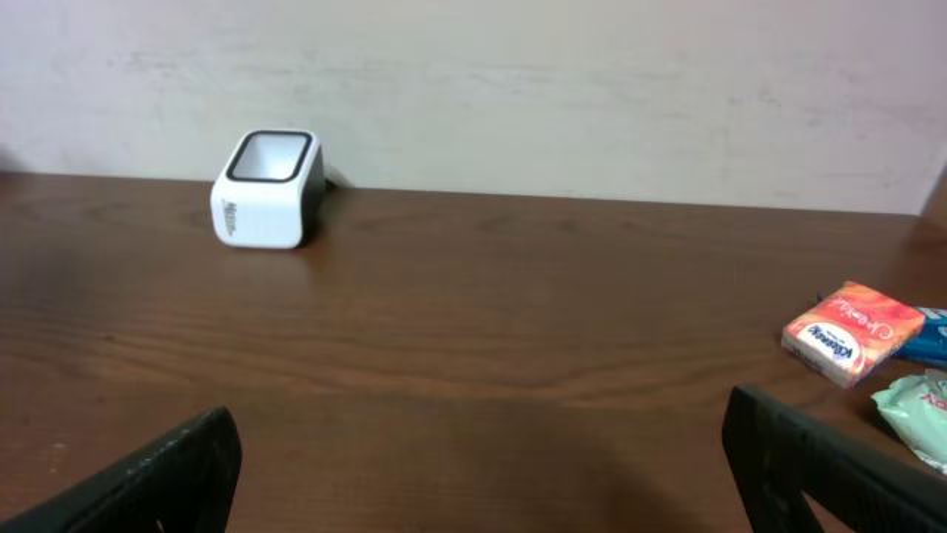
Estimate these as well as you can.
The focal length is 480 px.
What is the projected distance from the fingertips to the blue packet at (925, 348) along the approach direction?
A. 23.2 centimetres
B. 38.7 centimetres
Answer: A
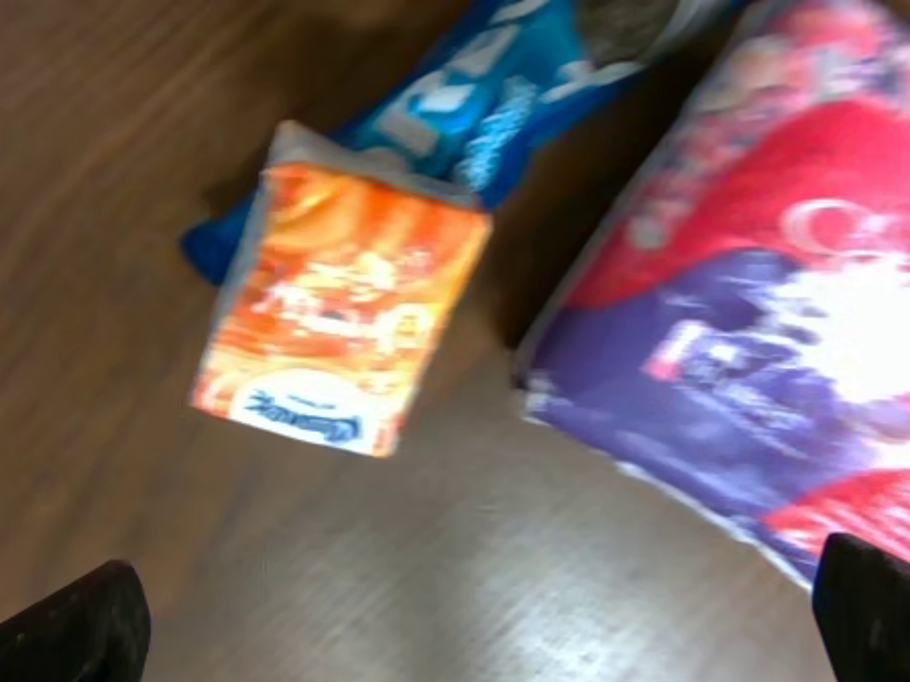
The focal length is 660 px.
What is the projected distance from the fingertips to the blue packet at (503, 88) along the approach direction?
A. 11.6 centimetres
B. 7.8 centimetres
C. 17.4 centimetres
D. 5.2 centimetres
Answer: A
